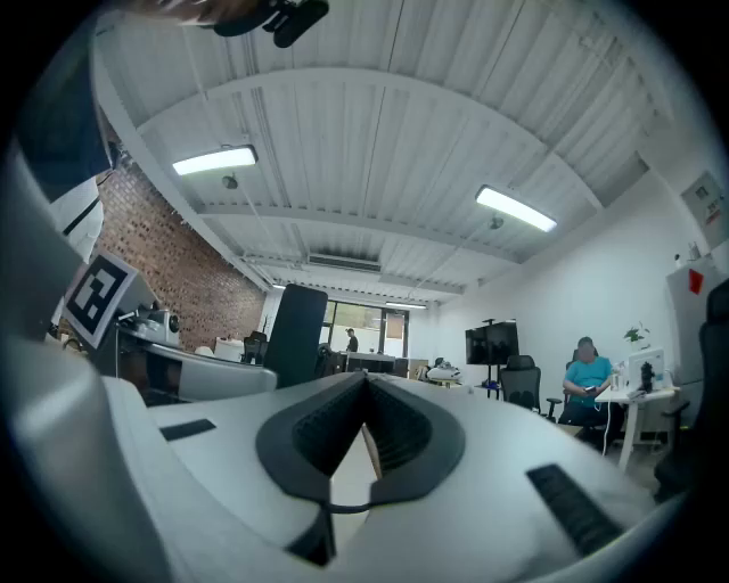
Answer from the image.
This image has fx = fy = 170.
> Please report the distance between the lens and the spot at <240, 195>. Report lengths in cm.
206.3 centimetres
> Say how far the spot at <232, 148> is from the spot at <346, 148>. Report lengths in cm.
109.3 centimetres
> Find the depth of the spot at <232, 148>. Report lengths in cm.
104.8 centimetres
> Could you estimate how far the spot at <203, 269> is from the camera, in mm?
2649 millimetres
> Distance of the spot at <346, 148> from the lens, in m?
1.469 metres
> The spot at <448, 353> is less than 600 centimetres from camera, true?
yes
